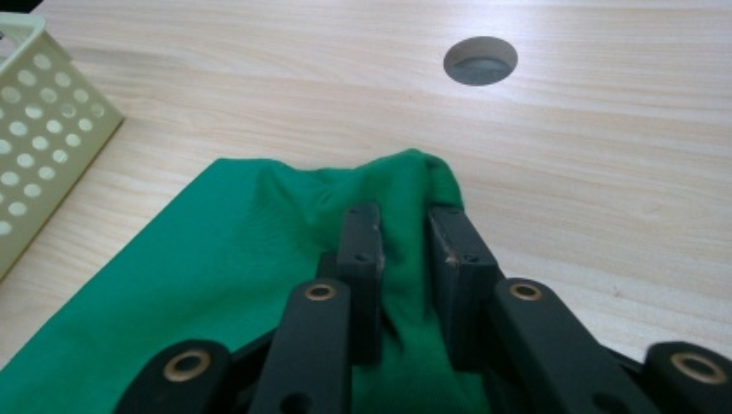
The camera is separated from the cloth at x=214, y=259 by 153mm.
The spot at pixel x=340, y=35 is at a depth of 310mm.
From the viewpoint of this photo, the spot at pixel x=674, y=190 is 191mm away.
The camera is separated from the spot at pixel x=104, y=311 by 134mm.
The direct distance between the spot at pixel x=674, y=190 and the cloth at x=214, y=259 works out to 225mm.
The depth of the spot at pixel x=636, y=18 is 252mm.
